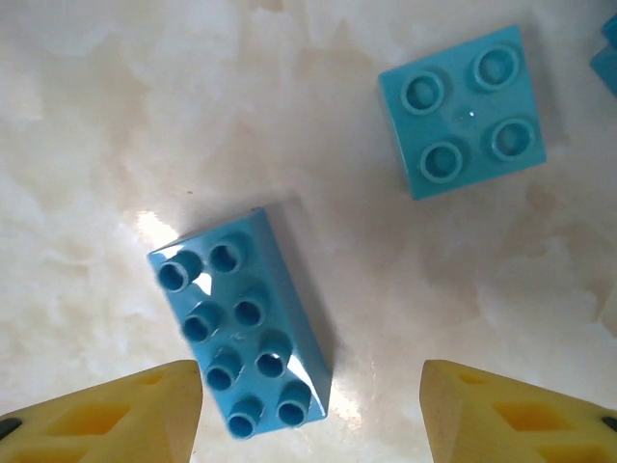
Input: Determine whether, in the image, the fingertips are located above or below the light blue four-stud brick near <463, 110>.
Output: below
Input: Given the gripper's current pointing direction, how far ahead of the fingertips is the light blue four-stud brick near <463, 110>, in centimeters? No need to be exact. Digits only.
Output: 2
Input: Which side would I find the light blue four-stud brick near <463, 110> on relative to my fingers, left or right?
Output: right
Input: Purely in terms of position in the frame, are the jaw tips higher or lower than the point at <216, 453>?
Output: higher
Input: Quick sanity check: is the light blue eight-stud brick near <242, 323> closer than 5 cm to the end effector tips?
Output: yes
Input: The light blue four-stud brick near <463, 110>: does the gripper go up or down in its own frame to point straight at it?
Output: up
